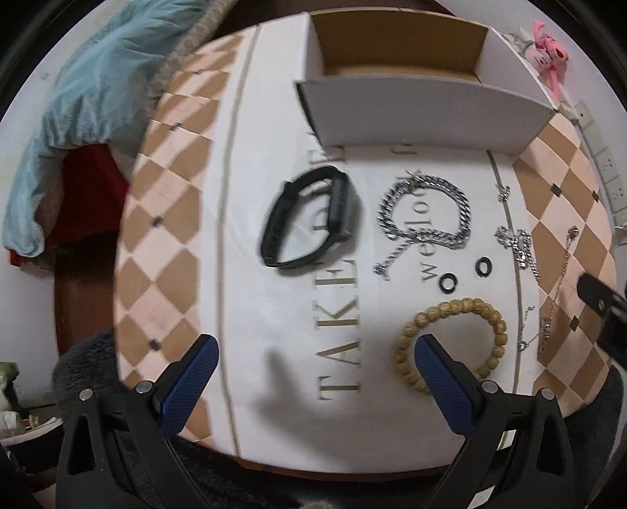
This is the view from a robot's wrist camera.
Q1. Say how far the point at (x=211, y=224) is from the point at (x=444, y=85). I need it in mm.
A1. Somewhere around 194 mm.

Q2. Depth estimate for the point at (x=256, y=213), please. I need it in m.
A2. Roughly 0.174 m from the viewpoint.

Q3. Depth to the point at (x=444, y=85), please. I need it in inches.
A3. The point at (x=444, y=85) sits about 3.6 in away.

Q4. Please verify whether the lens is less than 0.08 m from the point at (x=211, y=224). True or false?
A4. False

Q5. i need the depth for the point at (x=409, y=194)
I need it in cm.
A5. I'd say 15.4 cm.

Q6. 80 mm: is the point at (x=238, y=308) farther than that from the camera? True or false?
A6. True

